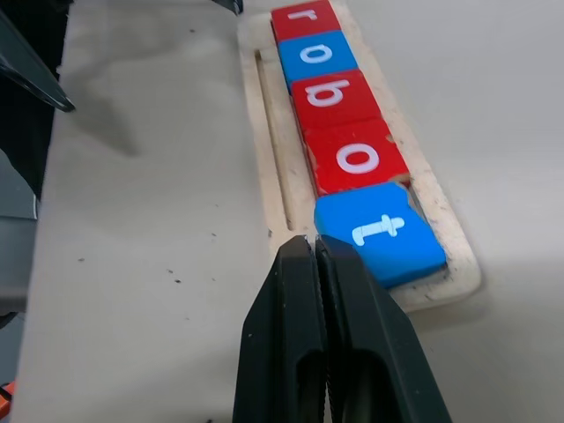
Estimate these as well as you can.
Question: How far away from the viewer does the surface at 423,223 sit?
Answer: roughly 10.3 centimeters

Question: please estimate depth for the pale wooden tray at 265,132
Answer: roughly 13.9 centimeters

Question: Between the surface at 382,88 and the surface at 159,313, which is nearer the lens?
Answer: the surface at 159,313

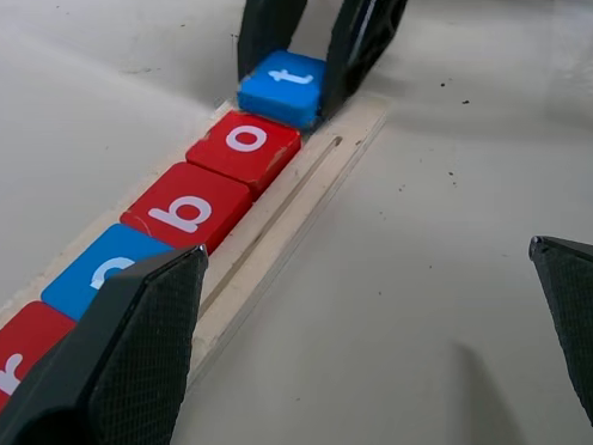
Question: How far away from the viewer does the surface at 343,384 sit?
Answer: roughly 12.1 centimeters

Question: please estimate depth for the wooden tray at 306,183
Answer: roughly 16.5 centimeters

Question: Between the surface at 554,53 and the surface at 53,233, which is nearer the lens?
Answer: the surface at 53,233

